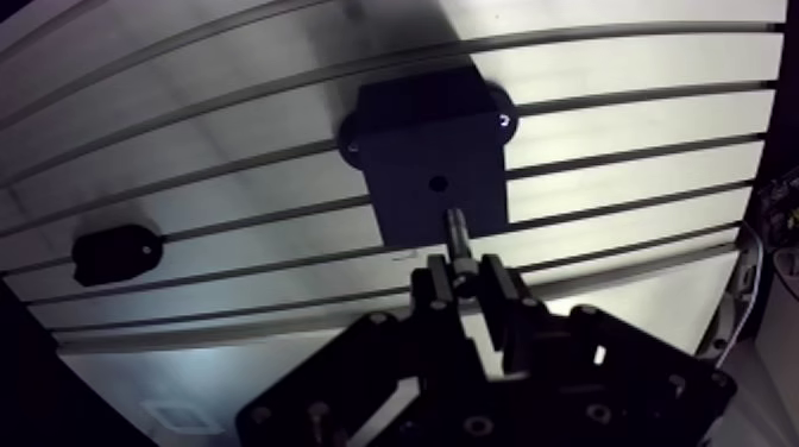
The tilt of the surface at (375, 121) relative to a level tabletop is 90°.
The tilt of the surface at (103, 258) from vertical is 58°.
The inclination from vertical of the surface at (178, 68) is 90°.
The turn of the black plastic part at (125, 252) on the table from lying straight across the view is 8°.
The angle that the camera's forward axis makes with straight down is 39°.
